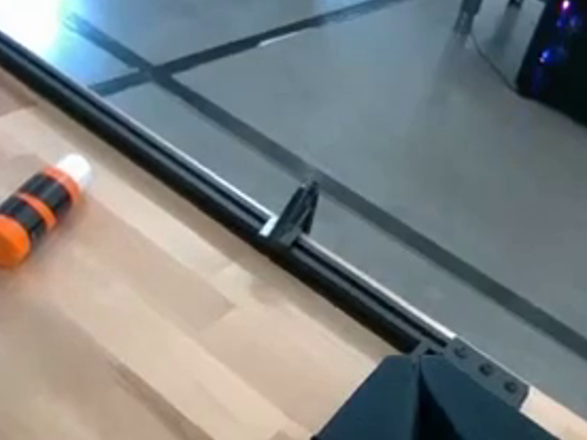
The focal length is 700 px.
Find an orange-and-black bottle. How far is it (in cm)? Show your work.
Location: (15, 226)
Edge pixels: (17, 190), (54, 228)
Size in the image = sqrt((54 - 17)^2 + (228 - 190)^2) = 53 px
Actual size ≈ 3.4 cm
Distance from the camera = focal length * actual size / size in the image = 700 * 3.4 / 53 = 44.9 cm
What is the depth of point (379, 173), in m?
2.216
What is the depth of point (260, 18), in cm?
284.5
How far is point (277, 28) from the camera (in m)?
2.814
